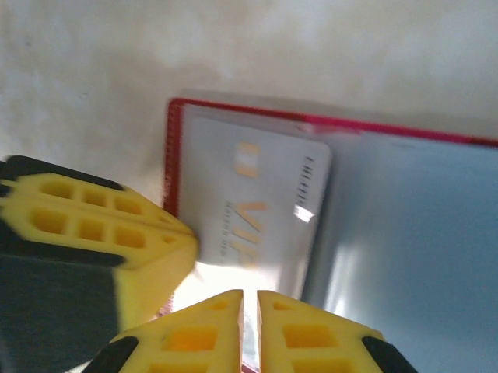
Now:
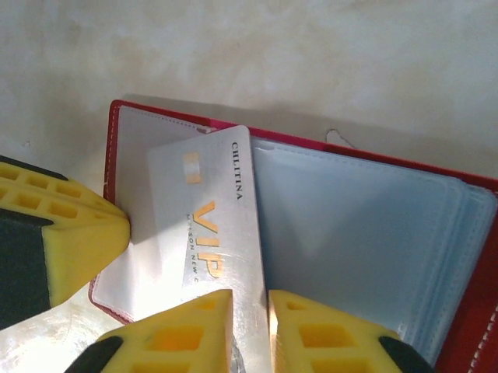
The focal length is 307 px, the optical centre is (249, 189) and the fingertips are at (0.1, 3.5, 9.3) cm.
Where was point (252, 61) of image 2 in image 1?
[420, 28]
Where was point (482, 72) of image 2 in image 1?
out of view
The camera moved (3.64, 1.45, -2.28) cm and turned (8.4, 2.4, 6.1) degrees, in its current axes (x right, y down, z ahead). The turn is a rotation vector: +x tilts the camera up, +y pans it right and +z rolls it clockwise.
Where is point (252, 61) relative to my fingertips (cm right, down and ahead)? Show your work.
In image 1: (420, 28)
Lens distortion: small
With the camera's turn undone = (420, 28) rotated by (-8.4, -2.4, -6.1) degrees = (379, 69)
Parallax in x = 379 - 252 = 127 px
Pixels from centre = 379 - 249 = 130 px
Depth = (focal length * move right - pixels from centre * move ahead) / parallax = (307 * 3.64 - 130 * (-2.28)) / 127 = (1117.48 - (-296.4)) / 127 = 1413.88 / 127 = 11.1 cm
Right of the camera = (x - centre x) * depth / focal length = (252 - 249) * 11.1 / 307 = 0.1 cm
Down from the camera = (y - centre y) * depth / focal length = (61 - 189) * 11.1 / 307 = -4.6 cm
Offset = (right, down, depth) - fingertips = (0.1, -4.6, 11.1) - (0.1, 3.5, 9.3) = (0.0, -8.1, 1.8) cm
Between the fingers? no
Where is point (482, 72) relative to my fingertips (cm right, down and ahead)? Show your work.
In image 1: out of view, so can't triangulate
Depth: about 8.5 cm
Right of the camera: about 6.6 cm
Down from the camera: about -3.3 cm
Offset = (right, down, depth) - fingertips = (6.6, -3.3, 8.5) - (0.1, 3.5, 9.3) = (6.5, -6.8, -0.8) cm
Between the fingers? no
